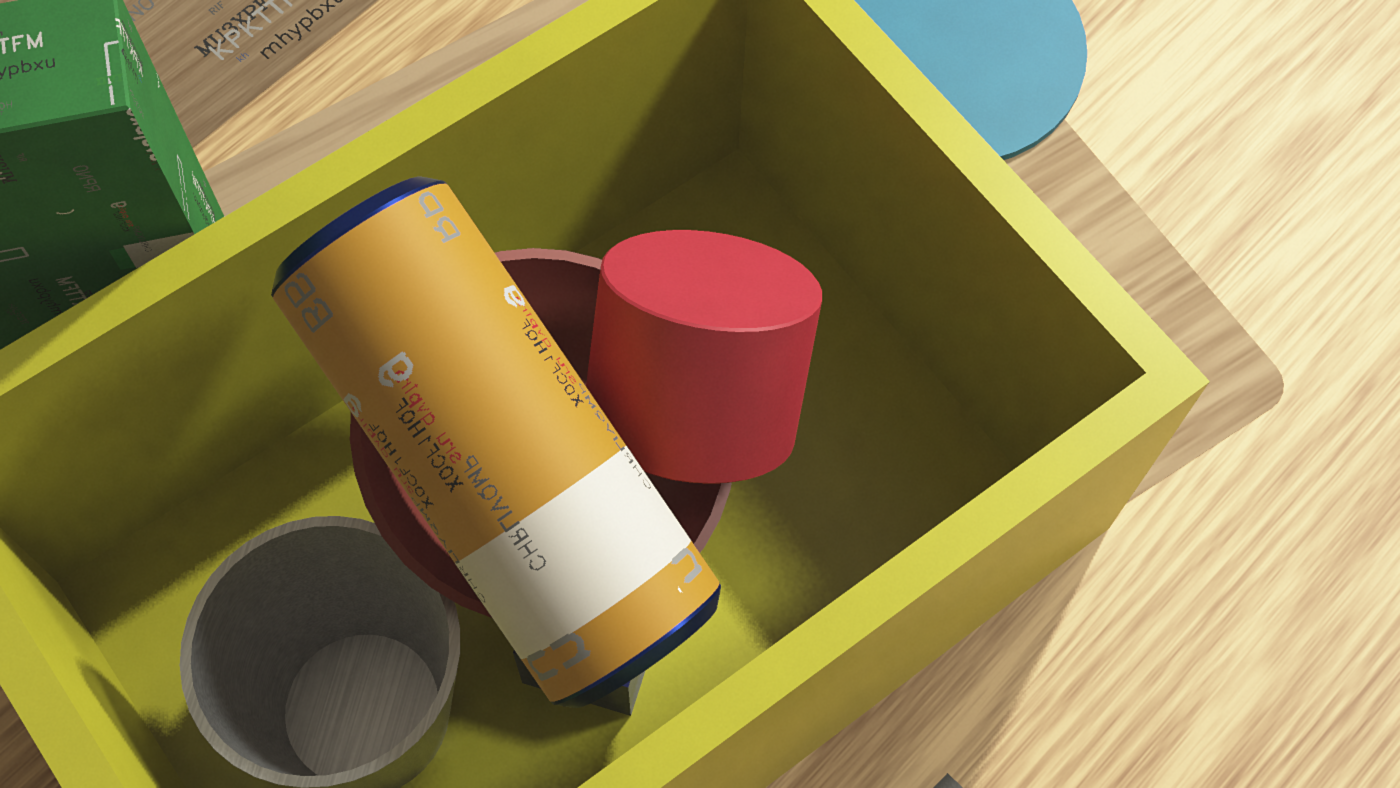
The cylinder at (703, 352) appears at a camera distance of 447 mm.
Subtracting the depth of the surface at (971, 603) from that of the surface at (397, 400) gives -89 mm.
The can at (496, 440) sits 429 mm from the camera.
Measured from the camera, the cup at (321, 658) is 558 mm away.
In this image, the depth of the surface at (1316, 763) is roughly 557 mm.
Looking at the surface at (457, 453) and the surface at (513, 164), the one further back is the surface at (513, 164).
